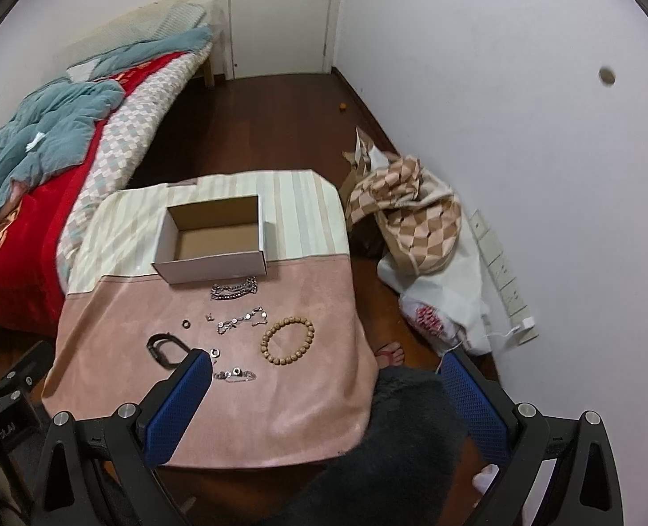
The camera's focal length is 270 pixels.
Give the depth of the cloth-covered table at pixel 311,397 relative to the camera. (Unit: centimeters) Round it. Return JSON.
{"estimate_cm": 35}
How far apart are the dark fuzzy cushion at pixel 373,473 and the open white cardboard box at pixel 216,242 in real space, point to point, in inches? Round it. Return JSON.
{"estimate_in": 17}
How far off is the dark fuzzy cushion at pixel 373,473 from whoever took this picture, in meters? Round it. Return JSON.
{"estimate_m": 0.24}
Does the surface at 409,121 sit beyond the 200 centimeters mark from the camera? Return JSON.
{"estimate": false}
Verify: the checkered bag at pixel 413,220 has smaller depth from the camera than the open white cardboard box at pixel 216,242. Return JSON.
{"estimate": false}
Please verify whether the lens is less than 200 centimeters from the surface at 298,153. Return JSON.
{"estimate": true}
